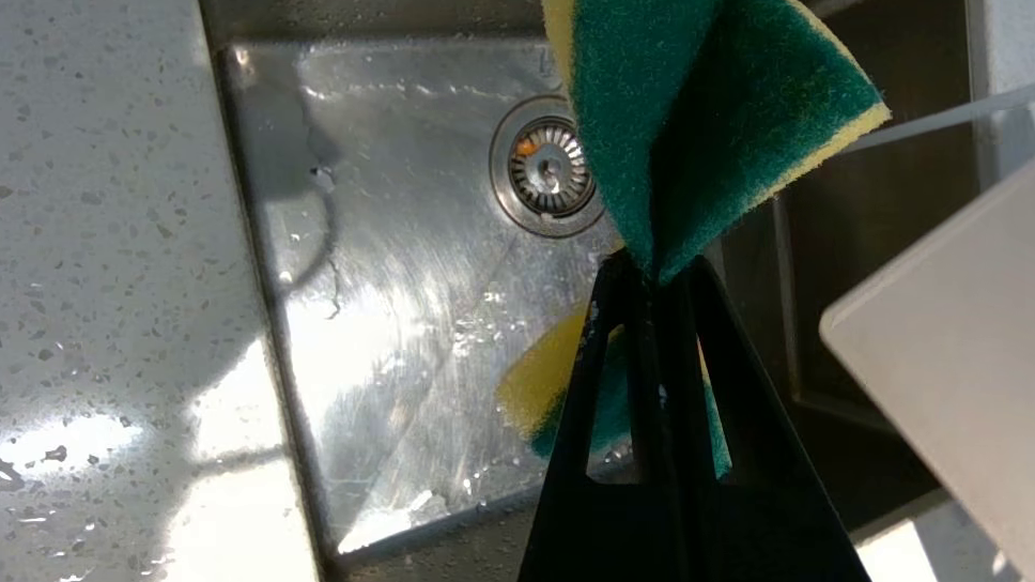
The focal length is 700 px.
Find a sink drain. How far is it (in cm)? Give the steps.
Pixel: (542, 181)
Opposite edges: (516, 106), (561, 236)
Apparent span = √((561 − 516)² + (236 − 106)²) = 138 px
Actual span ≈ 10.6 cm
Distance from the camera = focal length × actual span ÷ apparent span = 700 × 10.6 ÷ 138 = 53.8 cm
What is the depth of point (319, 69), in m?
0.464
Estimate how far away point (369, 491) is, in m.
0.493
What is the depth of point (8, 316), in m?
0.236
